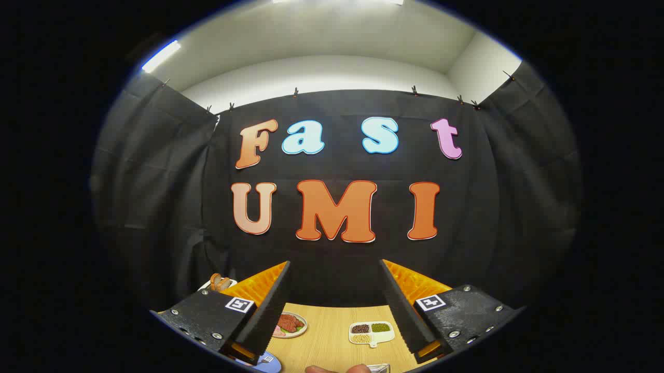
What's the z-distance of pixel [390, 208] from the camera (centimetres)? I'd estimate 72.5 cm.
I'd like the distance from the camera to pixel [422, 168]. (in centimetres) It's roughly 74.0 cm from the lens.
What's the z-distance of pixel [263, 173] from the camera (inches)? Estimated at 32.9 in.
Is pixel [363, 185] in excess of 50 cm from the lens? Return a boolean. true
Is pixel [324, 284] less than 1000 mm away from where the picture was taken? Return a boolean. true
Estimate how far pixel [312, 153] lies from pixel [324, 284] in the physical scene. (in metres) Approximately 0.732 m.
